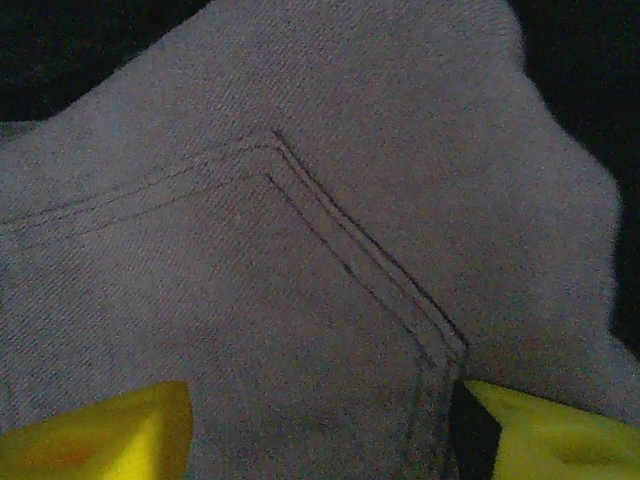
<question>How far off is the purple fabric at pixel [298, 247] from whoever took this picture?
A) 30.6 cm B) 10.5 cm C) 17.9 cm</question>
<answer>B</answer>
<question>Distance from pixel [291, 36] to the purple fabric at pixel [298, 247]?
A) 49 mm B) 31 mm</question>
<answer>A</answer>
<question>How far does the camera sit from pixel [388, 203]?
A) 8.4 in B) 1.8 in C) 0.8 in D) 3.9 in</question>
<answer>D</answer>
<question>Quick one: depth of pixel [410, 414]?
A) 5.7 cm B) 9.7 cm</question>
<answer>B</answer>
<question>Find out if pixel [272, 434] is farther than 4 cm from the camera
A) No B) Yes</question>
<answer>B</answer>
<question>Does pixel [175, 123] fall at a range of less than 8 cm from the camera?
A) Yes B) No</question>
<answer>B</answer>
